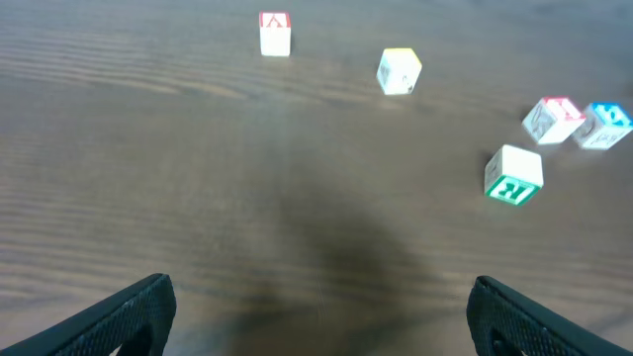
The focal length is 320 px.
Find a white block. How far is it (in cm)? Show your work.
Pixel: (555, 118)
Opposite edges: (537, 104), (567, 136)
Apparent size = sqrt((567 - 537)**2 + (136 - 104)**2) = 44 px
Actual size ~ 3.9 cm
Depth = focal length * actual size / apparent size = 320 * 3.9 / 44 = 28.4 cm
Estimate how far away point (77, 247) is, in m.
0.20
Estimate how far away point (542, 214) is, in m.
0.25
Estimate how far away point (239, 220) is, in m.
0.22
